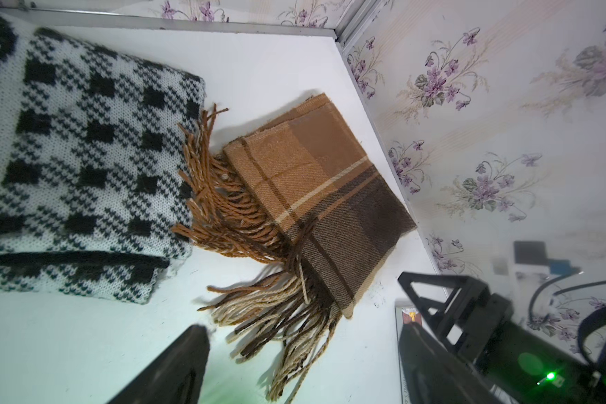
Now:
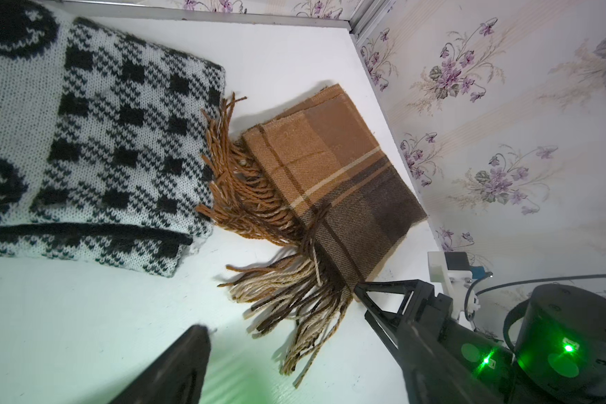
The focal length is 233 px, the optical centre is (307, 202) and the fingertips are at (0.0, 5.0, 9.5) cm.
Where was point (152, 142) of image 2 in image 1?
[123, 160]
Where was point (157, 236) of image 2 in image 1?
[128, 261]
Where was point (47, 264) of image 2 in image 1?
[3, 298]
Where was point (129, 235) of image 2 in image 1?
[97, 262]
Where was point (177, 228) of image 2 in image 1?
[151, 252]
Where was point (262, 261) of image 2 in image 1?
[245, 280]
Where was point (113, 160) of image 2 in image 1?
[79, 180]
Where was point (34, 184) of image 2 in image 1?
out of view
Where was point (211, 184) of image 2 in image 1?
[190, 201]
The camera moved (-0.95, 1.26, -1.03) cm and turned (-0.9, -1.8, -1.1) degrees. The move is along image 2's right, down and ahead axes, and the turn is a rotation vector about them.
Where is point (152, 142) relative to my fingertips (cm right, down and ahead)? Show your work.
In image 1: (123, 160)
Lens distortion: small
Corrected for the turn = (123, 160) rotated by (0.9, 1.8, 1.1) degrees = (135, 154)
Parallax in x = 135 − 152 = -17 px
Pixels from centre = 135 − 307 = -172 px
Depth = (focal length × move right − pixels from centre × move ahead) / parallax = (233 × (-0.95) − (-172) × (-1.03)) / (-17) = (-221.35 − 177.16) / (-17) = -398.51 / (-17) = 23.4 cm
Right of the camera ≈ -15.6 cm
Down from the camera ≈ -5.6 cm
Offset = (right, down, depth) − fingertips = (-15.6, -5.6, 23.4) − (0.0, 5.0, 9.5) = (-15.6, -10.6, 13.9) cm
Would closing now pinch that exact spot? no
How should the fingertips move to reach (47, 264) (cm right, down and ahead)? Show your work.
In image 1: (3, 298)
Lens distortion: small
Corrected for the turn = (3, 298) rotated by (0.9, 1.8, 1.1) degrees = (22, 285)
Parallax in x = 22 − 47 = -25 px
Pixels from centre = 22 − 307 = -285 px
Depth = (focal length × move right − pixels from centre × move ahead) / parallax = (233 × (-0.95) − (-285) × (-1.03)) / (-25) = (-221.35 − 293.55) / (-25) = -514.9 / (-25) = 20.6 cm
Right of the camera ≈ -23.0 cm
Down from the camera ≈ 5.2 cm
Offset = (right, down, depth) − fingertips = (-23.0, 5.2, 20.6) − (0.0, 5.0, 9.5) = (-23.0, 0.2, 11.1) cm
Would closing now pinch that exact spot? no
